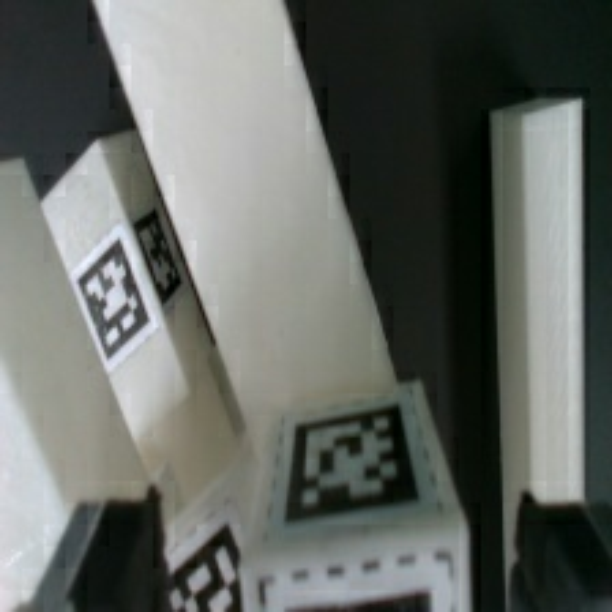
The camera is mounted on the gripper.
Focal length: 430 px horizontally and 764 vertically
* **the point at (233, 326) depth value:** 9.1 centimeters.
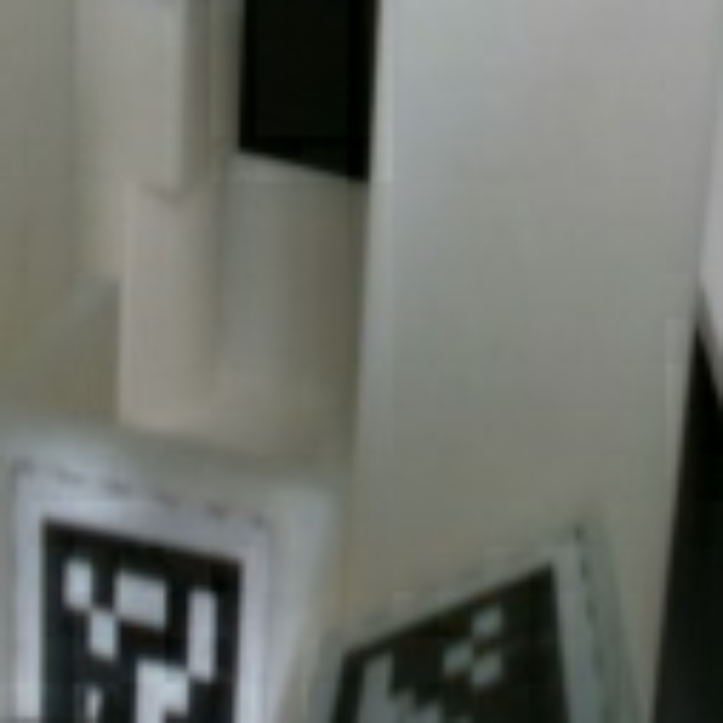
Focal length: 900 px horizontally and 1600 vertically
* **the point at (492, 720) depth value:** 6.8 centimeters.
